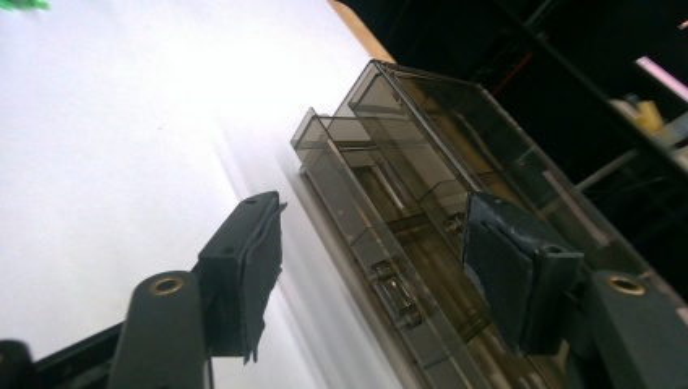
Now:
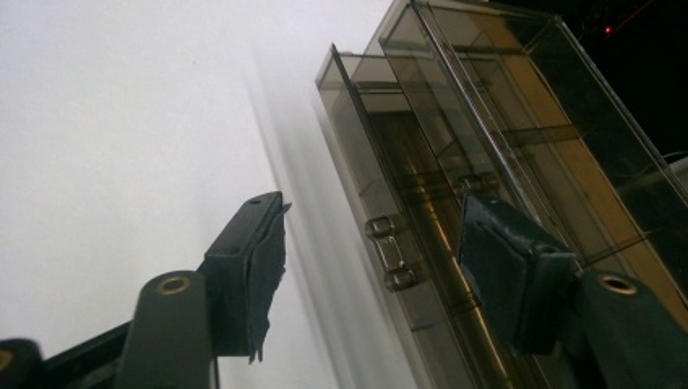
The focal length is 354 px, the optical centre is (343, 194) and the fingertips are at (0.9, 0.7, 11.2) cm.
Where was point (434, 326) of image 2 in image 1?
[443, 361]
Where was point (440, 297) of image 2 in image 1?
[450, 327]
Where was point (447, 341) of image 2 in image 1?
[458, 374]
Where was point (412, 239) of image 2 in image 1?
[416, 274]
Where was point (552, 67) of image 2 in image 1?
[482, 125]
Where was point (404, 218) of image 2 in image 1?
[406, 256]
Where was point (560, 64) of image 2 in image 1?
[487, 123]
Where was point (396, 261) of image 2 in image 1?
[402, 302]
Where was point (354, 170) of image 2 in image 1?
[341, 222]
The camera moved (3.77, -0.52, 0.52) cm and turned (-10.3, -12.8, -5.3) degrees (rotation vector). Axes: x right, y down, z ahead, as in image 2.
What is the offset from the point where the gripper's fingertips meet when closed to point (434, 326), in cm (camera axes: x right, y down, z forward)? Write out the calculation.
Match in image 1: (443, 361)
Lens distortion: small
With the camera's turn undone = (443, 361) rotated by (10.3, 12.8, 5.3) degrees = (511, 311)
Parallax in x = 511 − 434 = 77 px
Pixels from centre = 511 − 343 = 168 px
Depth = (focal length × move right − pixels from centre × move ahead) / parallax = (354 × 3.77 − 168 × 0.52) / 77 = (1334.58 − 87.36) / 77 = 1247.22 / 77 = 16.2 cm
Right of the camera = (x − centre x) × depth / focal length = (434 − 343) × 16.2 / 354 = 4.2 cm
Down from the camera = (y − centre y) × depth / focal length = (326 − 194) × 16.2 / 354 = 6.0 cm
From the fingertips = (right, down, depth) − fingertips = (4.2, 6.0, 16.2) − (0.9, 0.7, 11.2) = (3.3, 5.3, 5.0) cm
Between the fingers? no
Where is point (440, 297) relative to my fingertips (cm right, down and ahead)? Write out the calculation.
Match in image 1: (450, 327)
Lens distortion: small
With the camera's turn undone = (450, 327) rotated by (10.3, 12.8, 5.3) degrees = (524, 280)
Parallax in x = 524 − 440 = 84 px
Pixels from centre = 524 − 343 = 181 px
Depth = (focal length × move right − pixels from centre × move ahead) / parallax = (354 × 3.77 − 181 × 0.52) / 84 = (1334.58 − 94.12) / 84 = 1240.46 / 84 = 14.8 cm
Right of the camera = (x − centre x) × depth / focal length = (440 − 343) × 14.8 / 354 = 4.1 cm
Down from the camera = (y − centre y) × depth / focal length = (297 − 194) × 14.8 / 354 = 4.3 cm
From the fingertips = (right, down, depth) − fingertips = (4.1, 4.3, 14.8) − (0.9, 0.7, 11.2) = (3.2, 3.6, 3.6) cm
Between the fingers? no
